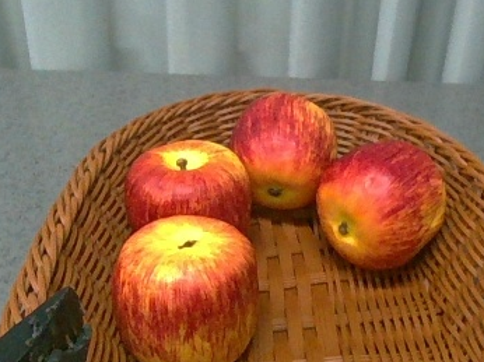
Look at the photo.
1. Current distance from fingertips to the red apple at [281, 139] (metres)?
0.245 metres
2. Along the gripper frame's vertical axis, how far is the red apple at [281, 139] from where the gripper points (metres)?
down 0.081 metres
